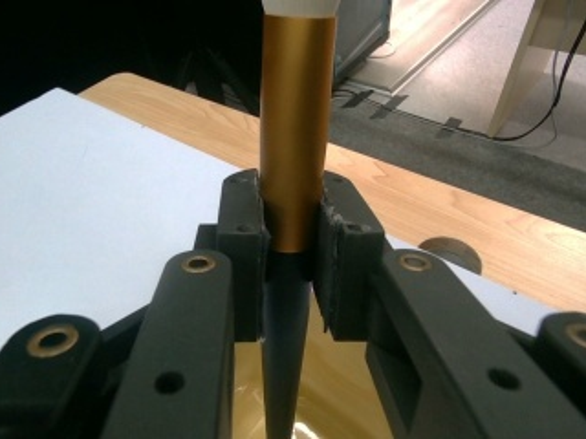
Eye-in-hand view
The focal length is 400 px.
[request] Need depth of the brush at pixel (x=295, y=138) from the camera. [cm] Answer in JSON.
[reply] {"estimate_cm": 8.9}
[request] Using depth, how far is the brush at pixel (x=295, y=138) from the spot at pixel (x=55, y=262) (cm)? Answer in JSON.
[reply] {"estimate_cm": 31.4}
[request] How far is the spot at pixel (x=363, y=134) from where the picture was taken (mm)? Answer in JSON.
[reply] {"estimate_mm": 1565}
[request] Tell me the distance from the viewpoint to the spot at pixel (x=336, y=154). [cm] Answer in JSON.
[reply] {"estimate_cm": 43.1}
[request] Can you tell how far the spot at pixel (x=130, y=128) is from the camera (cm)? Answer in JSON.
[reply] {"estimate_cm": 45.3}
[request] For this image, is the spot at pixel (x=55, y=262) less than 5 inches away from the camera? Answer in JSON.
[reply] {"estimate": false}
